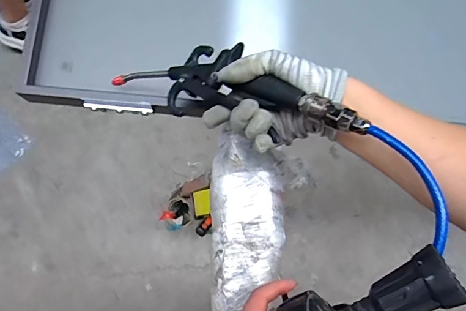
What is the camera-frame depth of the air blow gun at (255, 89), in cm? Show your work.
Edges: (116, 85), (351, 110)
Real span across the line of sight ≈ 25.2 cm
Span in the image = sqrt((351 - 116)^2 + (110 - 85)^2) = 236 px
Focal length ≈ 390 px
Depth = focal length * real span / span in the image = 390 * 25.2 / 236 = 41.6 cm
